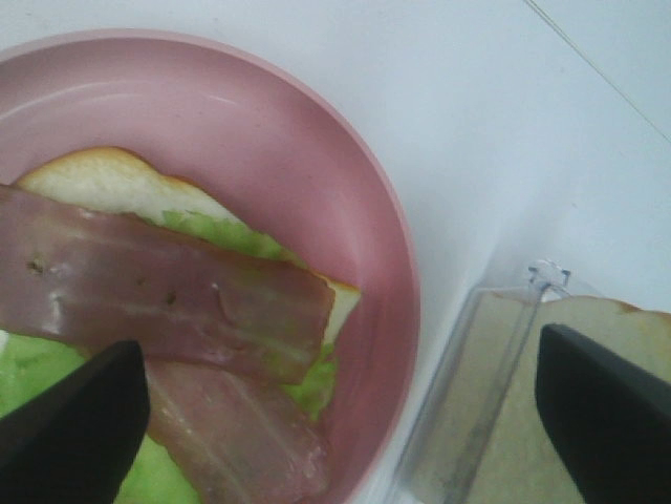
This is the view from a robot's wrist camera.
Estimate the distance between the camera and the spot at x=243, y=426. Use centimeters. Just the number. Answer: 19.2
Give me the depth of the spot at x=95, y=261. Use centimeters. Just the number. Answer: 16.8
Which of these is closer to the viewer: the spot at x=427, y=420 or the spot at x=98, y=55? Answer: spot at x=98, y=55
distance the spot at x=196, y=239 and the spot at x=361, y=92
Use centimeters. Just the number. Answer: 11.5
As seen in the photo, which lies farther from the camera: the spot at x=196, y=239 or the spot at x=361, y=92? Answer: spot at x=361, y=92
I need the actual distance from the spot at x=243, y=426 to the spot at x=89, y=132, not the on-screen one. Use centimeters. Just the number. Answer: 12.2
